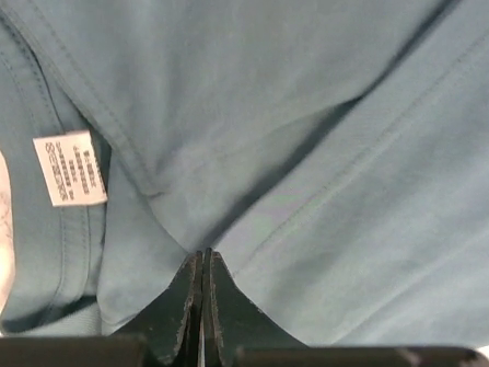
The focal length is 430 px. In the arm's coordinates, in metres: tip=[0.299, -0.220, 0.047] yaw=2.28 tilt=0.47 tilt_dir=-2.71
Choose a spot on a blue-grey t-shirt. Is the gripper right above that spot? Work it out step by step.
Blue-grey t-shirt: pixel (326, 114)
Spot straight below the gripper: (194, 229)
Gap right in the image ~ 0.052 m
Gap up in the image ~ 0.044 m
Image right, in the arm's axes = (cos(yaw), sin(yaw)) = (cos(2.28), sin(2.28)) = (-0.651, 0.759)
Image up, in the arm's axes = (-sin(yaw), cos(yaw)) = (-0.759, -0.651)
Move = gap right * image right + gap up * image up = 0.052 * (-0.651, 0.759) + 0.044 * (-0.759, -0.651) = (-0.067, 0.011) m
Goal = tip + move = (0.299, -0.220) + (-0.067, 0.011) = (0.232, -0.209) m
Length of the move = sqrt((-0.067)**2 + 0.011**2) = 0.068 m
Lined up (within 0.02 m)? 0.068 >= 0.02, so no
